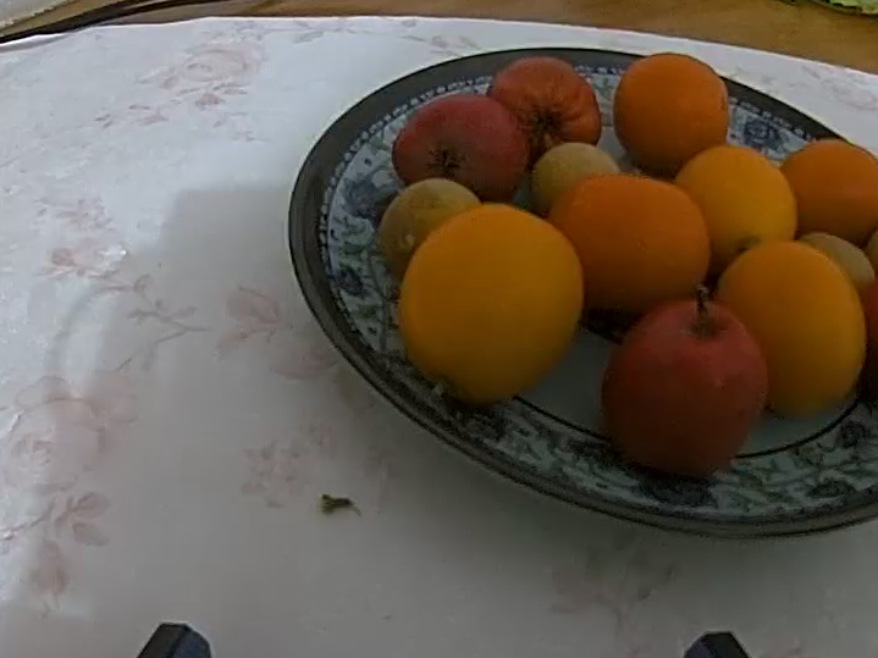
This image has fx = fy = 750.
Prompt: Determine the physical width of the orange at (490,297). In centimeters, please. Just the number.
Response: 3.2

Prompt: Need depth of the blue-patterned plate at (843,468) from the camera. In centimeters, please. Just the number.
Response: 13.7

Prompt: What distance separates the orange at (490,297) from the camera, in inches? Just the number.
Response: 5.0

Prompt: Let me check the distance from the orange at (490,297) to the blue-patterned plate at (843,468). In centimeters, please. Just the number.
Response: 7.9

